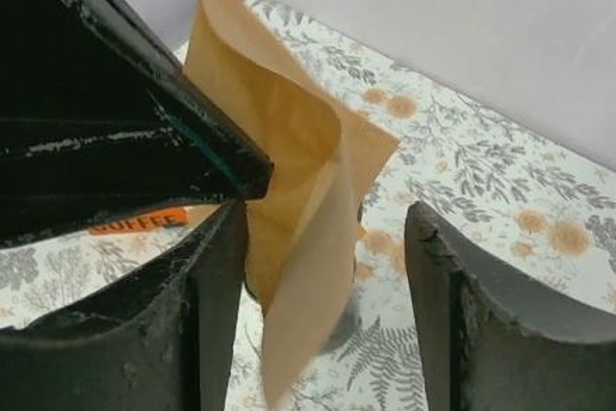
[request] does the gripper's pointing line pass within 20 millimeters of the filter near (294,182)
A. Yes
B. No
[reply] A
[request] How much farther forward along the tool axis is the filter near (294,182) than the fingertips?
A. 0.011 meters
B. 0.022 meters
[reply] A
